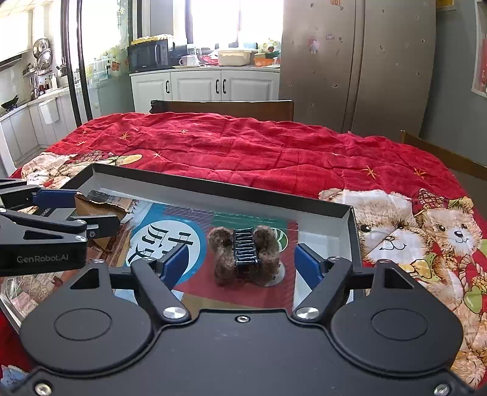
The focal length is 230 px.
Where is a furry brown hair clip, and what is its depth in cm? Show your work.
Position in the image: (259, 273)
Opposite edges: (215, 257), (279, 254)
Apparent size = √((279 − 215)² + (257 − 254)²) = 64 px
True size ≈ 4.5 cm
Distance from the camera = focal length × true size ÷ apparent size = 230 × 4.5 ÷ 64 = 16.2 cm
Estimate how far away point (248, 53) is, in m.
1.585
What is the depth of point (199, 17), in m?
1.688
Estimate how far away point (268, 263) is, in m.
0.151
